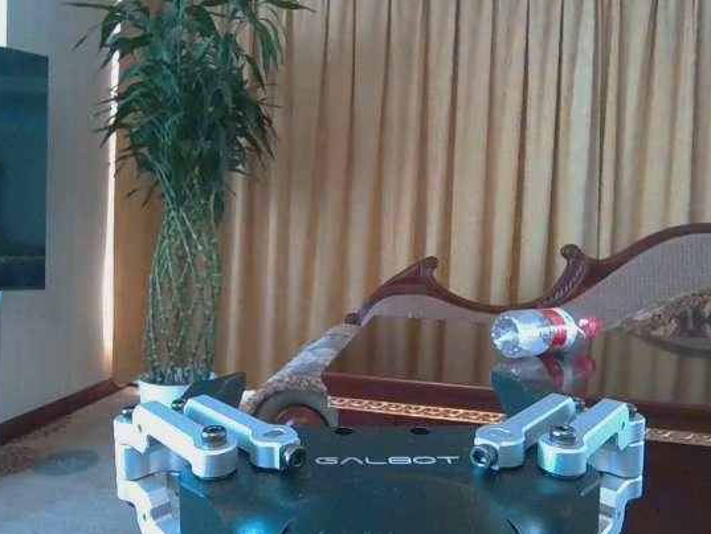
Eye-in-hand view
Between the bottle at x=542, y=329 and the glossy table at x=446, y=359, how far is it?
0.4 feet

The bottle at x=542, y=329 or the point at x=313, y=35, farther from camera?
the point at x=313, y=35

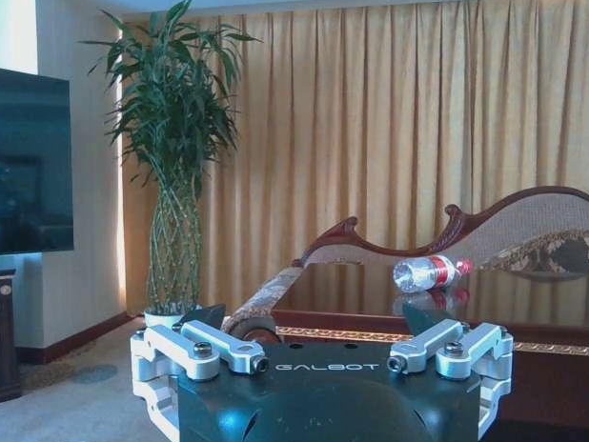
Between the bottle at x=430, y=273 and the point at x=37, y=338, how far is it?
8.0 feet

The bottle at x=430, y=273 or the point at x=582, y=264, farther from camera?
the point at x=582, y=264

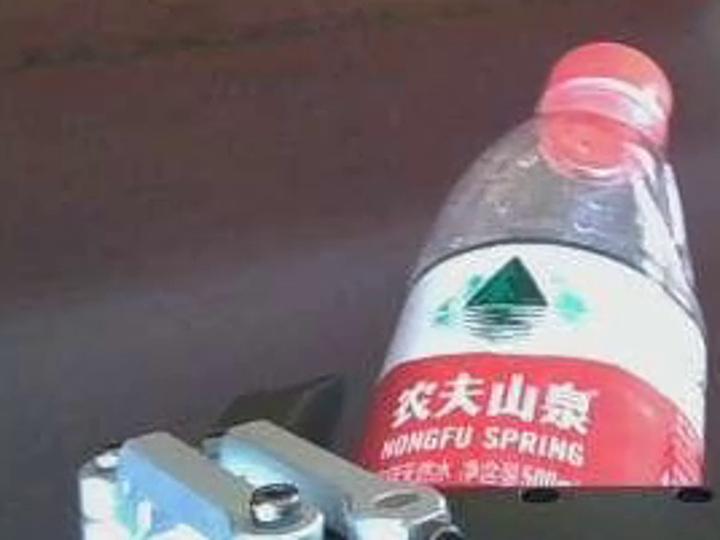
Between the point at x=143, y=132 and the point at x=243, y=4, how far is it?
0.2 feet

The point at x=106, y=393 or the point at x=678, y=178, farther from camera?
the point at x=678, y=178

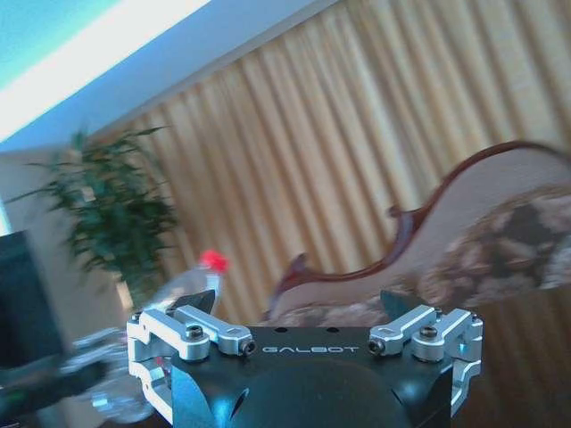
Between the point at x=428, y=157 and the point at x=231, y=261, how far is it?
5.1 feet

The point at x=428, y=157 or the point at x=231, y=261, farther from camera?
the point at x=231, y=261

